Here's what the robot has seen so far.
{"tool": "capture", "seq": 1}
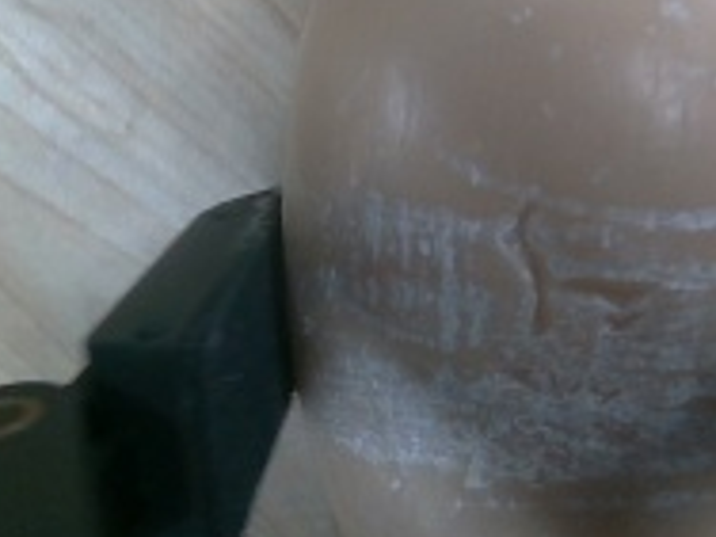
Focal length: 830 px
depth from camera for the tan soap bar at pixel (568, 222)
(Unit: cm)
The tan soap bar at pixel (568, 222) sits about 7 cm away.
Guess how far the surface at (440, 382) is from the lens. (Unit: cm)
8 cm or so.
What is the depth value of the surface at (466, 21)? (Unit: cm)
Depth: 7 cm.
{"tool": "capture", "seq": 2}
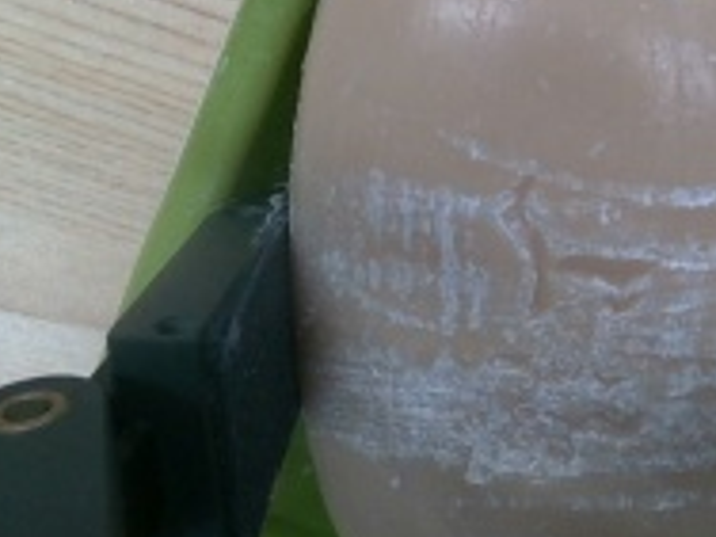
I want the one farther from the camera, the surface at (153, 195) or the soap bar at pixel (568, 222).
The surface at (153, 195) lies farther out.
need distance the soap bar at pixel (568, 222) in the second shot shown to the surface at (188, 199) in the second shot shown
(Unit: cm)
4 cm or so.
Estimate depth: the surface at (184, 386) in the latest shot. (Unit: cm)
I'd estimate 7 cm.
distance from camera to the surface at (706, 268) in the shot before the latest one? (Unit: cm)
The depth is 7 cm.
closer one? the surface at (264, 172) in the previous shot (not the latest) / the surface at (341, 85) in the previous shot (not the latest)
The surface at (341, 85) in the previous shot (not the latest) is nearer.
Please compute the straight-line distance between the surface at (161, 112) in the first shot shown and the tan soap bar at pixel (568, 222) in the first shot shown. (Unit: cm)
Roughly 6 cm.
